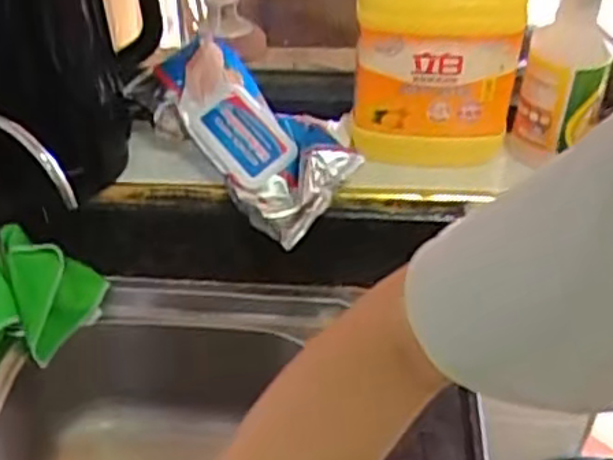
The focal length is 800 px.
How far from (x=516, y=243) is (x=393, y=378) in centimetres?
8.6

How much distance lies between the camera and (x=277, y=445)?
1.241ft

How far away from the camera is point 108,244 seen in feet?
2.673

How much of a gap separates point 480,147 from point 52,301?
451 millimetres

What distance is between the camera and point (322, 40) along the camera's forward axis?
106.5 centimetres

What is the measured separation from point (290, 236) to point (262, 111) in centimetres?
13.9

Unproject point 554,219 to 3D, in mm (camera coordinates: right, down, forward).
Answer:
(97, -4, 326)

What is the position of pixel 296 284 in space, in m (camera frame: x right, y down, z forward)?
(-0.011, 0.053, 0.792)

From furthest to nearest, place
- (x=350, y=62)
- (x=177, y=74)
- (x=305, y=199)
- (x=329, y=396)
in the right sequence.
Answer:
(x=350, y=62)
(x=177, y=74)
(x=305, y=199)
(x=329, y=396)

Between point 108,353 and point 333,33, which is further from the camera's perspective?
point 333,33

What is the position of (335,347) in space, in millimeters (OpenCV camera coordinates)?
(14, 56, 389)

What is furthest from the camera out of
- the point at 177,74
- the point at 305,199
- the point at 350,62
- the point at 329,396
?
the point at 350,62

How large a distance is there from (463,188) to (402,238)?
0.088 meters

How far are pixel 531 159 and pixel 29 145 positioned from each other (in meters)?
0.495

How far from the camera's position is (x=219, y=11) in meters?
1.007

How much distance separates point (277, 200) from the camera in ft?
2.567

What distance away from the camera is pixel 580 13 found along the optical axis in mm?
757

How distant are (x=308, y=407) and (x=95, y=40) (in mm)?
634

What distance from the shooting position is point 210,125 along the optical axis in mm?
785

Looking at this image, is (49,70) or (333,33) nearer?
(49,70)

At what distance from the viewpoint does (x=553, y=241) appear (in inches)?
12.84

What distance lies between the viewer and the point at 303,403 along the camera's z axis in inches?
15.02

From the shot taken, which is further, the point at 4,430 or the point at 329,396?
the point at 4,430
